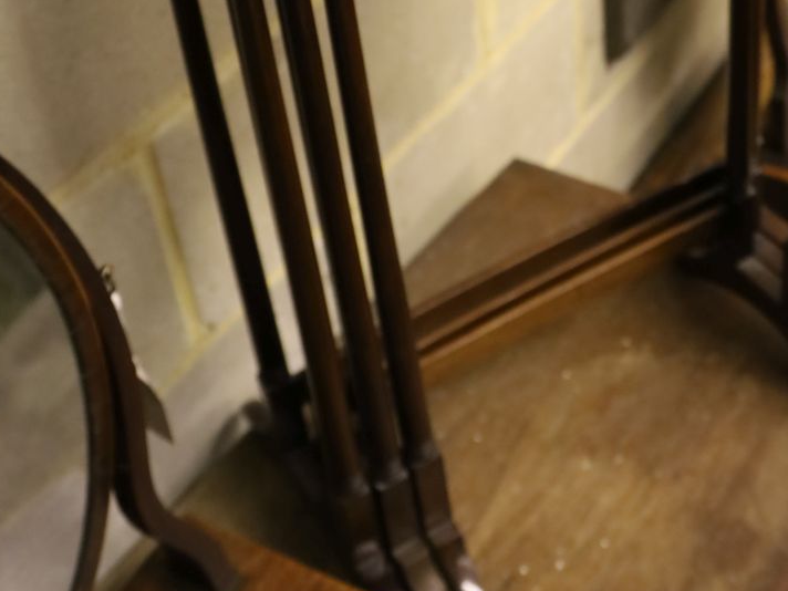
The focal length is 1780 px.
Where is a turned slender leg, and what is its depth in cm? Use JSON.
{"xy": [307, 275], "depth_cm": 105.0}
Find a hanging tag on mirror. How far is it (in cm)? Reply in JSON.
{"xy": [144, 384], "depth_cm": 104.2}
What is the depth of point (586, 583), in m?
1.199
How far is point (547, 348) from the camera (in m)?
1.394
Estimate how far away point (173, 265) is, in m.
1.239
